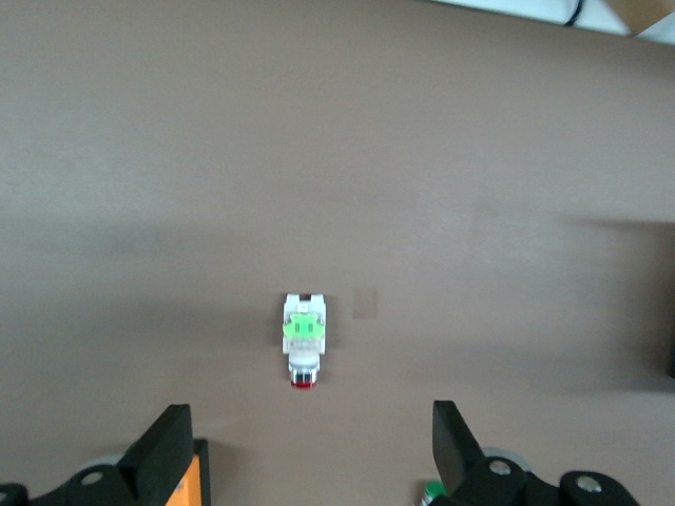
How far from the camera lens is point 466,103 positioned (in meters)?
0.381

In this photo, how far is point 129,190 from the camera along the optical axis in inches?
14.38

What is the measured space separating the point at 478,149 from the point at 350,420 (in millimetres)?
286

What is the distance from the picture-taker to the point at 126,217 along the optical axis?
367mm

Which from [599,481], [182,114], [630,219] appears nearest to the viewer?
[599,481]

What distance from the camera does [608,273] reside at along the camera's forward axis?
401 millimetres

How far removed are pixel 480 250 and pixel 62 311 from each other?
0.391 m

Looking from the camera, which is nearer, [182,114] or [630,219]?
[182,114]

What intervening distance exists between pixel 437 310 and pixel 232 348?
197 mm

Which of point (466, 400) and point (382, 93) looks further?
point (466, 400)

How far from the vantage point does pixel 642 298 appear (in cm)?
40.5

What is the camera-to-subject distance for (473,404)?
1.315 ft

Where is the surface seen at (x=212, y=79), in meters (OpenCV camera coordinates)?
(-0.115, -0.159, 0.363)

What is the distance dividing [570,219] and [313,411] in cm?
31.0

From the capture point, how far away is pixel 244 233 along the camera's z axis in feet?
1.231

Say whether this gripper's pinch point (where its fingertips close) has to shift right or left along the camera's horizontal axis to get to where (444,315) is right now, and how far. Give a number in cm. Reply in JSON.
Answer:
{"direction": "right", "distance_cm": 11.0}

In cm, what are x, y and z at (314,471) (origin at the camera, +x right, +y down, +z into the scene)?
(-2.5, 20.8, 39.5)

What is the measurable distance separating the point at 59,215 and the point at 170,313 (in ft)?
0.429

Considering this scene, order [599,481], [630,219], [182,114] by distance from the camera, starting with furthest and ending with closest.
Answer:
1. [630,219]
2. [182,114]
3. [599,481]

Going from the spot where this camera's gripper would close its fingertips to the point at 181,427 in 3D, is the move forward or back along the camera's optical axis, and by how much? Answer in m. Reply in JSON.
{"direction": "back", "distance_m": 0.024}

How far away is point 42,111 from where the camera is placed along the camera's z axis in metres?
0.356

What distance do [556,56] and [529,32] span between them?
34 millimetres

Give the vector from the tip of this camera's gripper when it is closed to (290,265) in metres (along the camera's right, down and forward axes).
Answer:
(-0.036, -0.055, 0.216)

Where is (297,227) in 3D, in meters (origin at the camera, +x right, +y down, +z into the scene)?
(-0.039, -0.028, 0.378)

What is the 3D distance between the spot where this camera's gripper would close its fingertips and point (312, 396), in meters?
0.237

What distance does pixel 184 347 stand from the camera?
0.378 m
